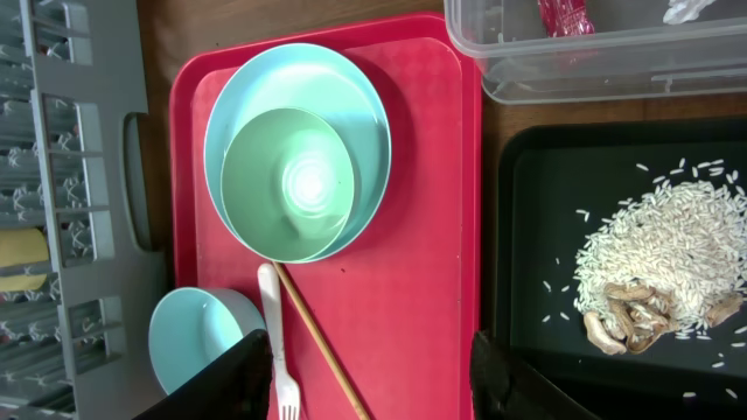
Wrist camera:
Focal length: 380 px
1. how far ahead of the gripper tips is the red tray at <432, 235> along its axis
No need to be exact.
19 centimeters.
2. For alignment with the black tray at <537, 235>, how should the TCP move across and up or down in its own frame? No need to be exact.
Right 12 centimeters, then down 6 centimeters.
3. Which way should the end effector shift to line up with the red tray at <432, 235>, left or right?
Right.
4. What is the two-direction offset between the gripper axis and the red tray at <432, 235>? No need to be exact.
Right 5 centimeters, then down 7 centimeters.
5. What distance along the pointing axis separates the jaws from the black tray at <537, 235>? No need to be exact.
17 centimeters.
